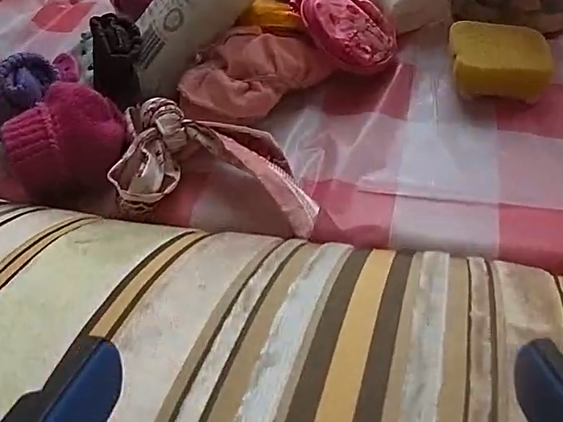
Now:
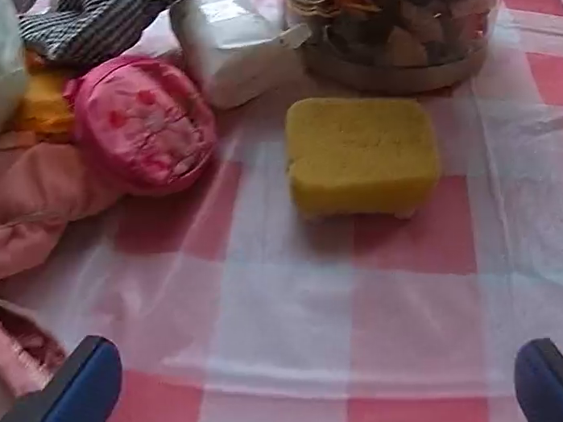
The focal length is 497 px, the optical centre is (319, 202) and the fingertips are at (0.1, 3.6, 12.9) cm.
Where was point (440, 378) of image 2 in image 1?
[561, 199]
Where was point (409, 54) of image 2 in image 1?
[529, 2]
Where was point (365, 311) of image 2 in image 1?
[507, 155]
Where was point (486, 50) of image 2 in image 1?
out of view
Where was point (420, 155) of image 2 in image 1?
[542, 59]
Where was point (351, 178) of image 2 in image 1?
[497, 65]
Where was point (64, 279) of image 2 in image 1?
[281, 128]
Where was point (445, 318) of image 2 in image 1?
[562, 165]
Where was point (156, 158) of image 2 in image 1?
[362, 46]
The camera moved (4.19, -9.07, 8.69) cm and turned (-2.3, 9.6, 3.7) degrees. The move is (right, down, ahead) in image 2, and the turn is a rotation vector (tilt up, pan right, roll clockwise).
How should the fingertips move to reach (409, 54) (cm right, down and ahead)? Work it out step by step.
In image 1: (529, 2)
Lens distortion: too large to triangulate
Estimated depth ≈ 25.1 cm
Right of the camera ≈ 4.8 cm
Down from the camera ≈ -7.8 cm
Offset = (right, down, depth) − fingertips = (4.8, -7.8, 25.1) − (0.1, 3.6, 12.9) = (4.7, -11.4, 12.2) cm
Would the fingertips close on that exact spot? no
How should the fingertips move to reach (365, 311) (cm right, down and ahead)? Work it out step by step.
In image 1: (507, 155)
Lens distortion: small
With the camera's turn undone = (507, 155) rotated by (2.3, -9.6, -3.7) degrees = (414, 128)
Parallax in y = 128 − 311 = -183 px
Pixels from centre = 128 − 202 = -74 px
Depth = (focal length × move down − pixels from centre × move ahead) ÷ parallax = (497 × (-9.07) − (-74) × 8.69) ÷ (-183) = (-4507.79 − (-643.06)) ÷ (-183) = -3864.73 ÷ (-183) = 21.1 cm
Right of the camera = (x − centre x) × depth ÷ focal length = (365 − 319) × 21.1 ÷ 497 = 2.0 cm
Down from the camera = (y − centre y) × depth ÷ focal length = (311 − 202) × 21.1 ÷ 497 = 4.6 cm
Offset = (right, down, depth) − fingertips = (2.0, 4.6, 21.1) − (0.1, 3.6, 12.9) = (1.9, 1.0, 8.2) cm
Would the fingertips close on that exact spot? no
